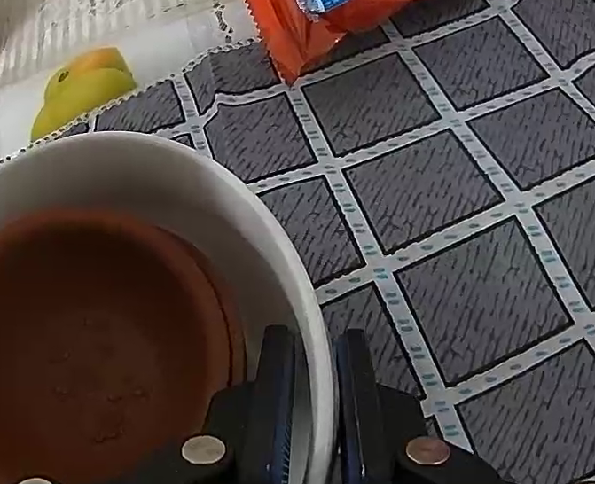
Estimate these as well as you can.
Please give distance of point (373, 259) from point (434, 415). (Unit: centimetres)
=> 4.6
what depth is point (260, 326) at
(Unit: centimetres)
=> 12.2
Say the depth of point (511, 39). (Unit: centimetres)
=> 17.7
In this picture, how far from the camera is point (31, 192)? (Unit: centimetres)
=> 13.1
